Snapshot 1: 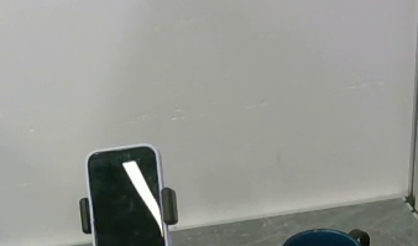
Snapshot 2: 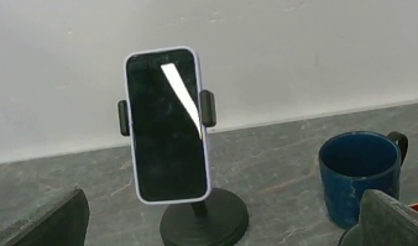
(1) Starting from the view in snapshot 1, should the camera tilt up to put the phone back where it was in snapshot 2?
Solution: No
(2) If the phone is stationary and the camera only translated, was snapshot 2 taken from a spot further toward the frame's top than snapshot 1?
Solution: No
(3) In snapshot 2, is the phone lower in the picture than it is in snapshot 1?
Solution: No
